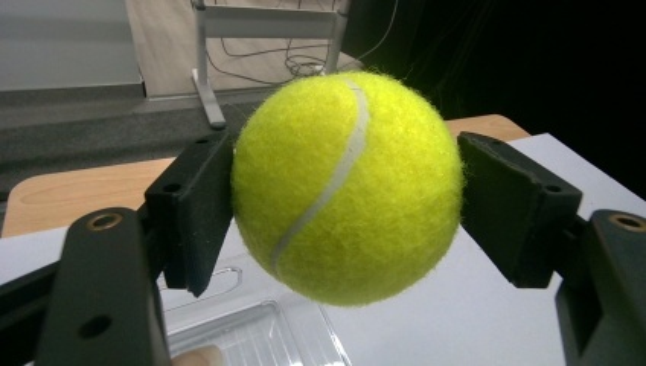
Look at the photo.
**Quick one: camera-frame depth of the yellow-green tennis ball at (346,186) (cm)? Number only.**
7.0

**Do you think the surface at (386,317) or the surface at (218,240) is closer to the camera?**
surface at (218,240)

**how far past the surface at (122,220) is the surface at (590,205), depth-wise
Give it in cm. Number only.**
41.0

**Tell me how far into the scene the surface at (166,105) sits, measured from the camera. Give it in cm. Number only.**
157.3

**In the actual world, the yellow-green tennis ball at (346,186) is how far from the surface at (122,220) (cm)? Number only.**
5.0

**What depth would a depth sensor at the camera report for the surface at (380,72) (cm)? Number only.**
197.5

